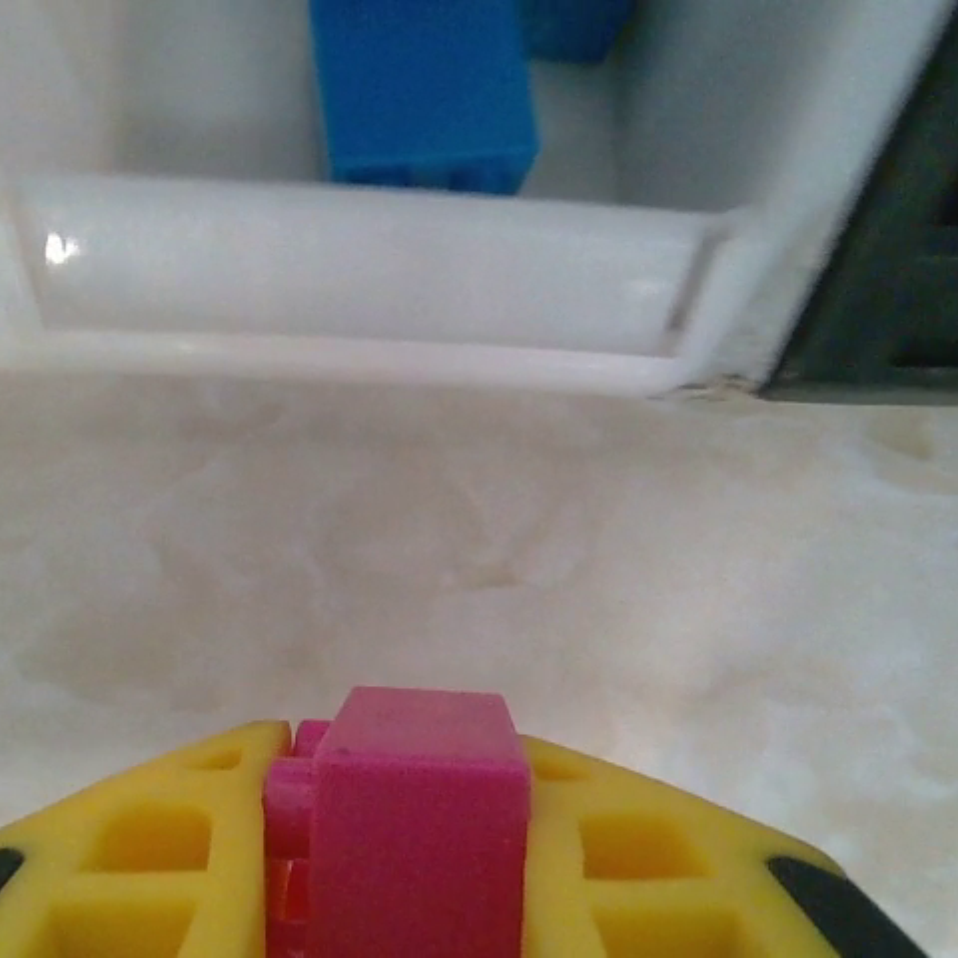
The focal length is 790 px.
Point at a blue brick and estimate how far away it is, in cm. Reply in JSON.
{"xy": [424, 78], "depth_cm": 11.7}
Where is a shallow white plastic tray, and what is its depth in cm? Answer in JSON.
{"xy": [108, 198], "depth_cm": 10.0}
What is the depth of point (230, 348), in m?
0.110
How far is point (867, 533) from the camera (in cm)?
14.9
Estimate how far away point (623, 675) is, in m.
0.142
